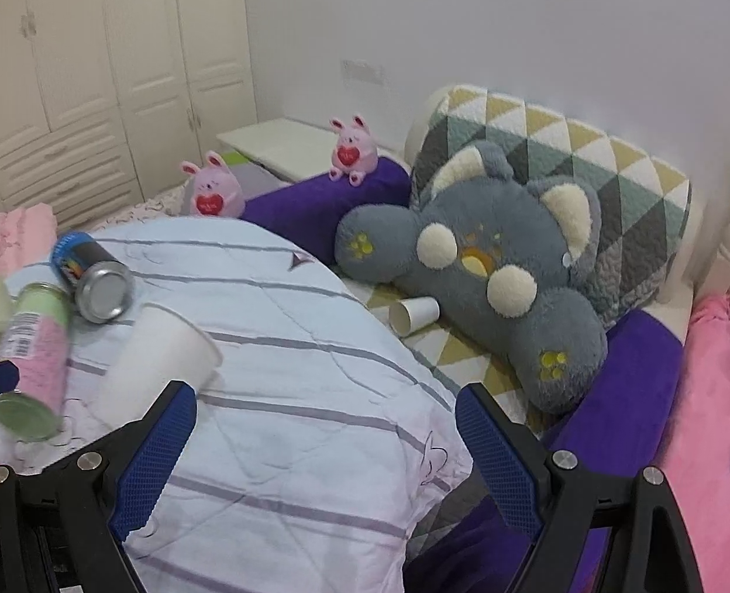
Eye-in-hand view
From where this photo was taken, how far away is the spot at pixel <100, 169>? Give it in cm. Answer: 142.7cm
Depth estimate for the spot at pixel <179, 531>, please. Give it in cm. Answer: 16.0cm
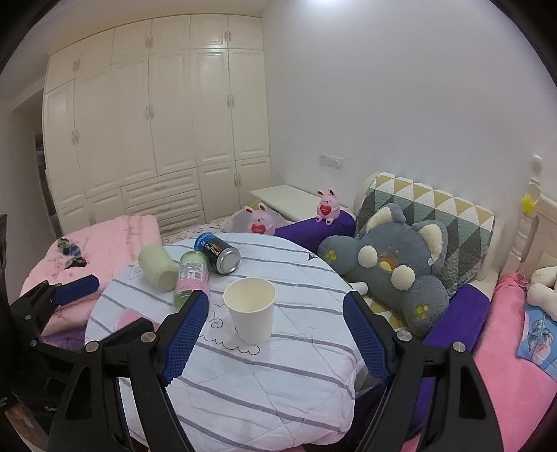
From where this photo was taken, how far away is the spot at pixel <265, 145>? Give it in cm. Answer: 213.2cm
Depth estimate for the spot at pixel <276, 205>, please. Give it in cm. Answer: 154.6cm
